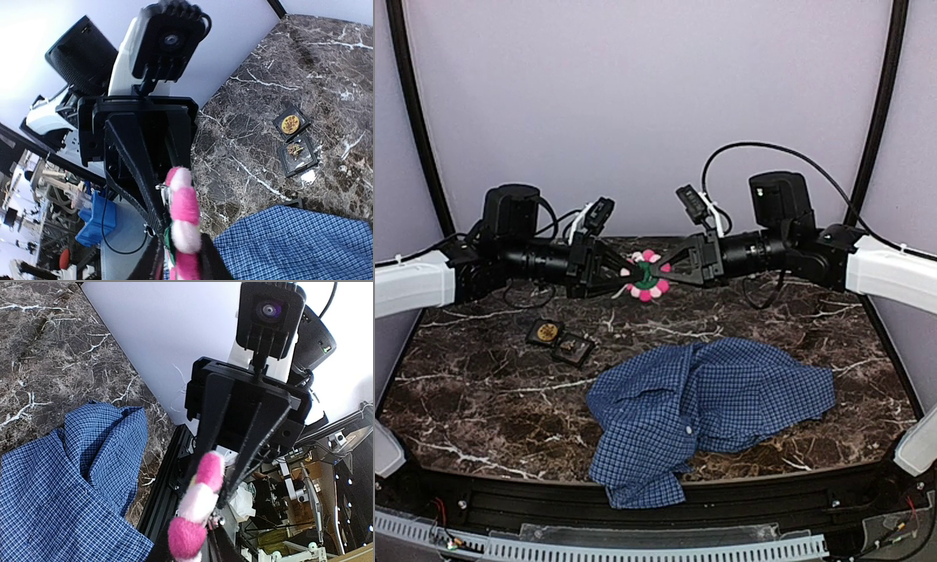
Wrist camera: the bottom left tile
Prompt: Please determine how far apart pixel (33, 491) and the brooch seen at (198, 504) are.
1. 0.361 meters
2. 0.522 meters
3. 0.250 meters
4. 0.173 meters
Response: 3.

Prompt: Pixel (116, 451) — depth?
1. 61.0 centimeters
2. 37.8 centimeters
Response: 2.

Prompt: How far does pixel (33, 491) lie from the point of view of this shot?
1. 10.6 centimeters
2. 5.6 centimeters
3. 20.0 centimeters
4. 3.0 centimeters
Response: 3.

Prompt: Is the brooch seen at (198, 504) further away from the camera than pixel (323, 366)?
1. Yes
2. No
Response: 2.

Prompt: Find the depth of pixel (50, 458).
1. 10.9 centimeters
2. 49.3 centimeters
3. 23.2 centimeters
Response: 3.

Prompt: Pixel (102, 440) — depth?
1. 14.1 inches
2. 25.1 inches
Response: 1.

